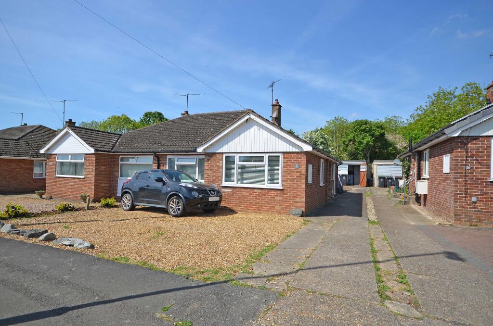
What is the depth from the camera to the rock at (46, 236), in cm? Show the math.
Opposite edges: (38, 238), (56, 237)
Physical size across the view: about 38.8 cm
Size in the image = sqrt((56 - 38)^2 + (238 - 237)^2) = 18 px
Focal length: about 250 px
Distance from the camera = focal length * physical size / size in the image = 250 * 38.8 / 18 = 538.9 cm
